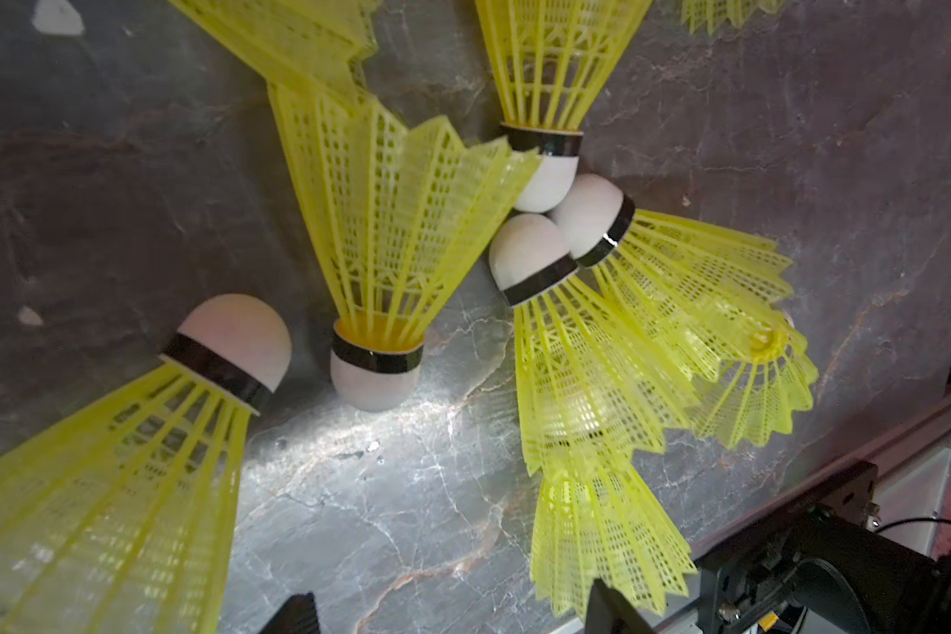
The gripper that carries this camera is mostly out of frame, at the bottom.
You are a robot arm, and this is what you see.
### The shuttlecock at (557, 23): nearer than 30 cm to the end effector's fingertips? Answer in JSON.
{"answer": true}

